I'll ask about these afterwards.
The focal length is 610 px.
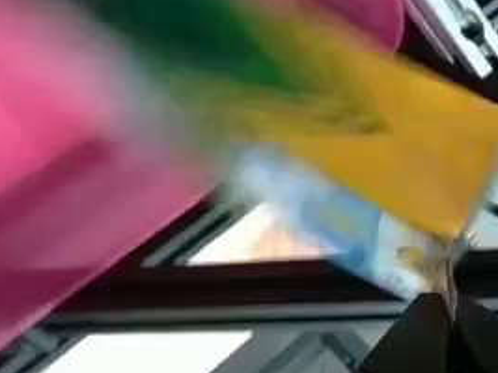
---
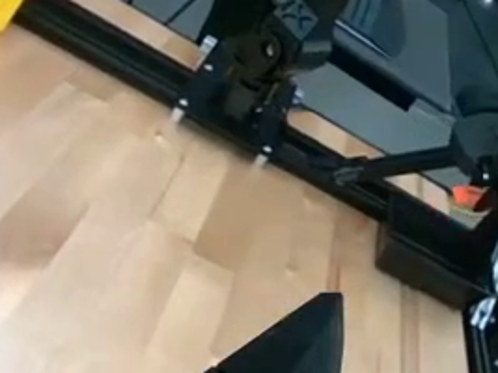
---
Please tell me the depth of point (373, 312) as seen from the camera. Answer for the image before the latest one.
approx. 195 millimetres
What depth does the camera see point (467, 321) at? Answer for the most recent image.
approx. 695 millimetres
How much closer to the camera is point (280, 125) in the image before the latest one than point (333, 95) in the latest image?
963 millimetres
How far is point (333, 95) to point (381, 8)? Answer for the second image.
approx. 258 millimetres
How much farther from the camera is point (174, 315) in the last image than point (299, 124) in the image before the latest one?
414 millimetres
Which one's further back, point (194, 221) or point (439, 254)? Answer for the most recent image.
point (439, 254)
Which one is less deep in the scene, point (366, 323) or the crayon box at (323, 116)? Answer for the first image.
the crayon box at (323, 116)
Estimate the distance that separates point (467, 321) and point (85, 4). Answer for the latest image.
approx. 609 millimetres
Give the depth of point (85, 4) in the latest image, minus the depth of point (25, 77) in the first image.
548 millimetres
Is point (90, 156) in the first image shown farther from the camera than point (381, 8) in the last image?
no
